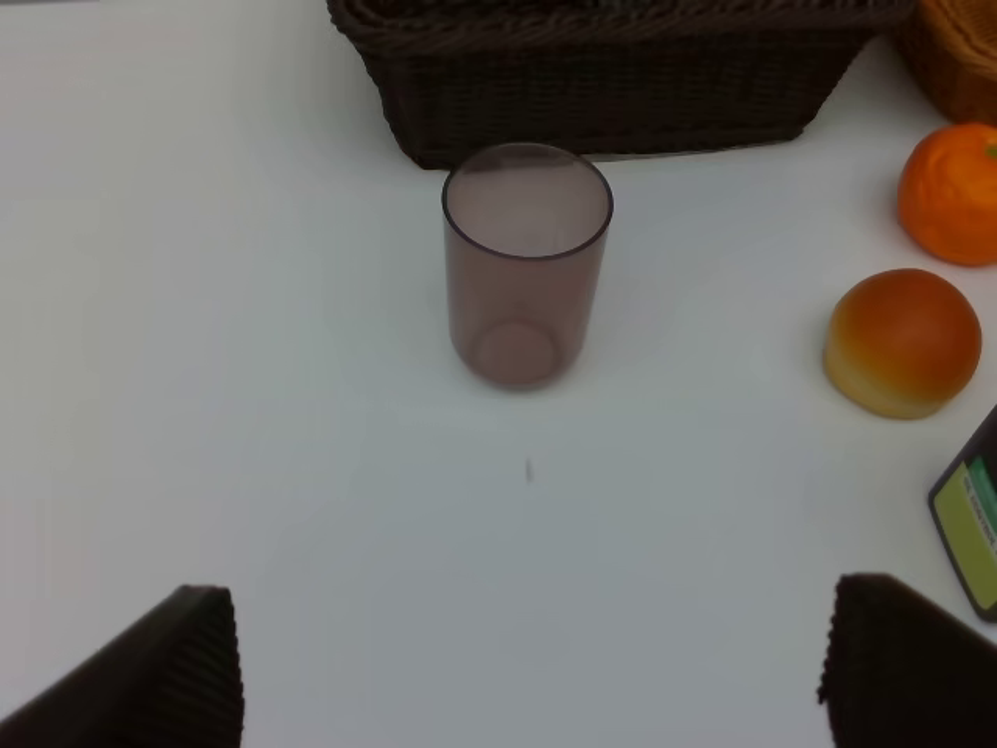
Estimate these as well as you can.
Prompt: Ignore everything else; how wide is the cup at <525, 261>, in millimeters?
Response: 62 millimeters

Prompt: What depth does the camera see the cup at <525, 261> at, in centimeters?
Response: 35.1 centimeters

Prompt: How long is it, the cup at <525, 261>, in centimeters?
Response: 10.8 centimeters

